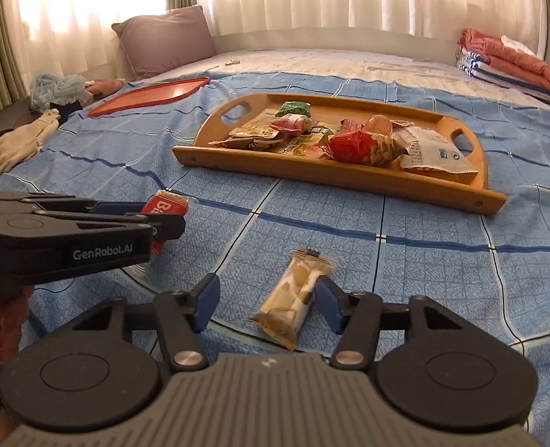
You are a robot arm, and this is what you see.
(1) the depth at the bed located at (440, 258), in inches? Use a full sentence.
Solution: In camera coordinates, the bed located at (440, 258) has a depth of 7.4 inches.
(2) the depth at point (75, 23), in inches? Use a full sentence.
Solution: In camera coordinates, point (75, 23) has a depth of 30.4 inches.
(3) the depth at point (364, 330), in inches? Use a full sentence.
Solution: In camera coordinates, point (364, 330) has a depth of 2.8 inches.
(4) the depth at point (175, 44), in inches? Use a full sentence.
Solution: In camera coordinates, point (175, 44) has a depth of 49.1 inches.
(5) the depth at point (346, 203), in inches? Use a full sentence.
Solution: In camera coordinates, point (346, 203) has a depth of 9.9 inches.
(6) the depth at point (195, 173), in inches? Use a full sentence.
Solution: In camera coordinates, point (195, 173) has a depth of 12.1 inches.
(7) Need depth of point (101, 310) from the camera. I need it in inches. Use a full sentence.
Solution: In this image, the depth of point (101, 310) is roughly 2.9 inches.
(8) What distance separates point (246, 213) from the camera, in inches? Use a full sentence.
Solution: Point (246, 213) appears at a camera distance of 9.7 inches.
